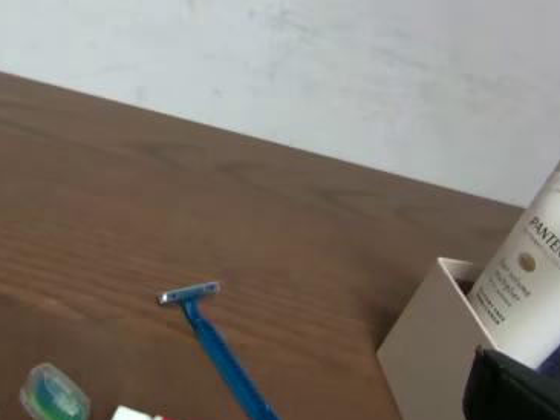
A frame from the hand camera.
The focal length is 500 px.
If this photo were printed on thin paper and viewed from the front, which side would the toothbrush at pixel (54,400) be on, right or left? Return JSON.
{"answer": "left"}
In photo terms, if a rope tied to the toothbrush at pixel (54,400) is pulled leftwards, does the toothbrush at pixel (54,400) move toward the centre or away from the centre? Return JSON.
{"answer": "away from the centre"}
